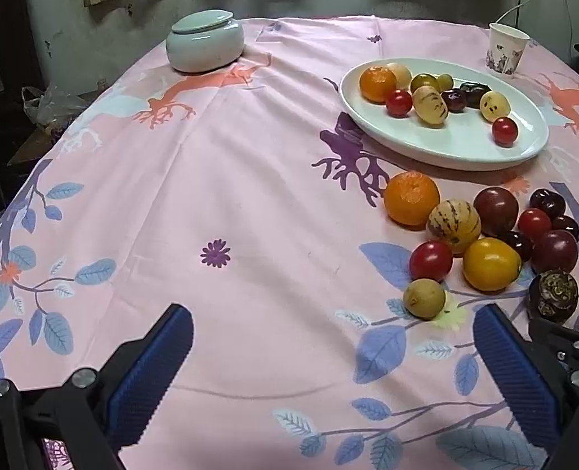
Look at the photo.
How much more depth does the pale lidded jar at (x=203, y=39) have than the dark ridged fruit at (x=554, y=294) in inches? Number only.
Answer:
11.4
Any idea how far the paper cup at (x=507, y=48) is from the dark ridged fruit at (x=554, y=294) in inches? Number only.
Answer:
17.1
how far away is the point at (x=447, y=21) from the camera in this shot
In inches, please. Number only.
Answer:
38.6
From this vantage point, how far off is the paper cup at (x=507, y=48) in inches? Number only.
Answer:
16.0
